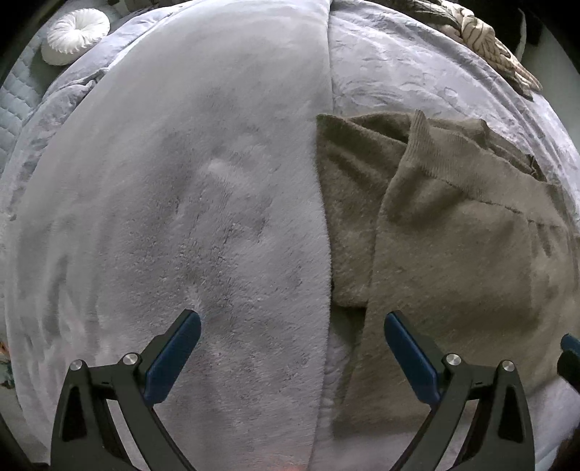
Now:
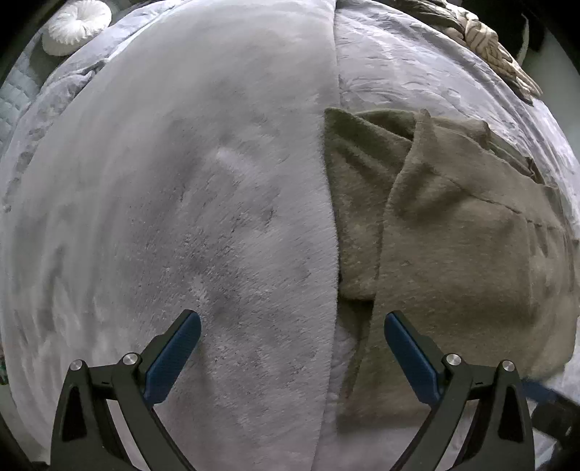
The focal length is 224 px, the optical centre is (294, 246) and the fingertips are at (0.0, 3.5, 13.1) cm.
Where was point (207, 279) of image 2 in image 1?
[201, 289]
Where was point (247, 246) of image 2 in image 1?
[239, 256]
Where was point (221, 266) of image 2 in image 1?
[214, 276]
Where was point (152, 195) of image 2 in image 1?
[148, 207]
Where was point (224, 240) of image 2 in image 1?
[217, 251]
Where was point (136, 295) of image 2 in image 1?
[135, 304]
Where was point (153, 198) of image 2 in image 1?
[149, 211]
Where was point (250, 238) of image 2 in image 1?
[242, 248]
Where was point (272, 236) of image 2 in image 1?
[264, 246]
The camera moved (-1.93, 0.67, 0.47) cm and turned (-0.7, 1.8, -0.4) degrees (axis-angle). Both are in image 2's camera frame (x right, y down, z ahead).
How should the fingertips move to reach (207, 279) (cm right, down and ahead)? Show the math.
Same point in image 1: (201, 289)
Lens distortion: too large to triangulate
Depth by eye ≈ 13.7 cm
Right of the camera ≈ -5.6 cm
Down from the camera ≈ 2.2 cm
From the fingertips = (right, down, depth) - fingertips = (-5.6, 2.2, 13.7) - (0.0, 3.5, 13.1) = (-5.6, -1.3, 0.6) cm
Between the fingers? no
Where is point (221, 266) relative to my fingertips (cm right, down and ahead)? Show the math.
Same point in image 1: (214, 276)
Lens distortion: too large to triangulate
Depth by eye ≈ 13.8 cm
Right of the camera ≈ -4.7 cm
Down from the camera ≈ 1.3 cm
From the fingertips = (right, down, depth) - fingertips = (-4.7, 1.3, 13.8) - (0.0, 3.5, 13.1) = (-4.7, -2.2, 0.7) cm
Between the fingers? no
